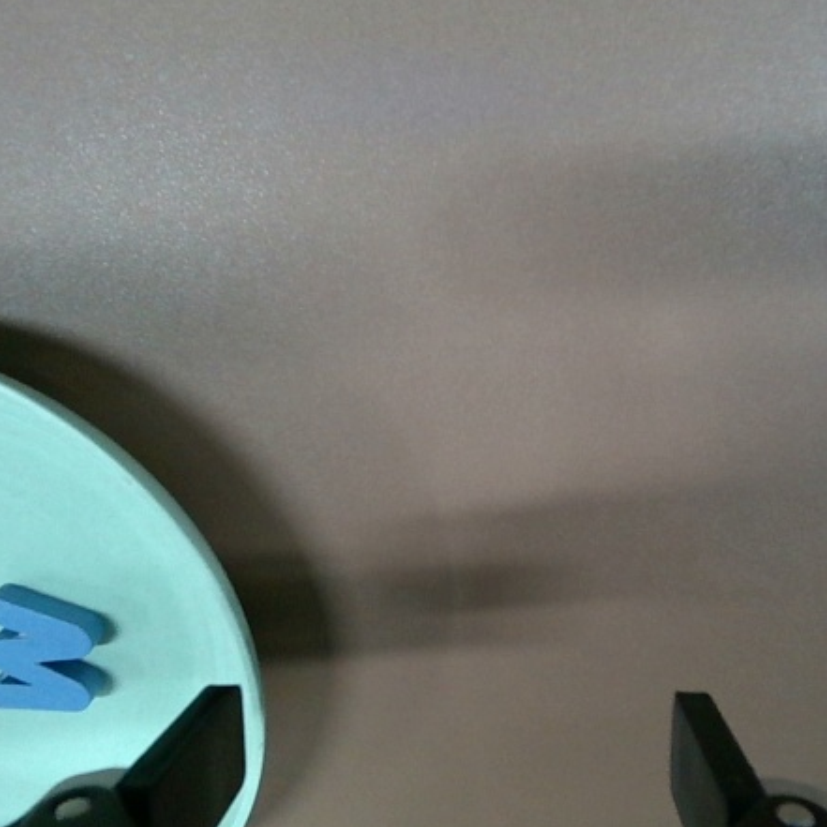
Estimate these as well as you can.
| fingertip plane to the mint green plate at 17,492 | 3.8cm |
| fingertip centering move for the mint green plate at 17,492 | left 12.4cm, then up 4.8cm |
